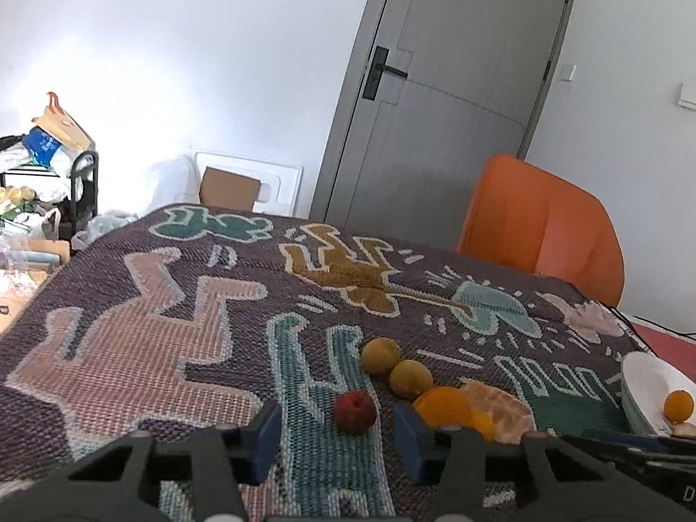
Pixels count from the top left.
Prompt: Suppose the left side of the image were blacked out. Would the part of the white plate at column 649, row 377 be hidden?
Response: no

Prompt: Sorting detections by x descending, would the white plate at column 649, row 377 come after or before an object sitting exactly at the image centre?
Response: before

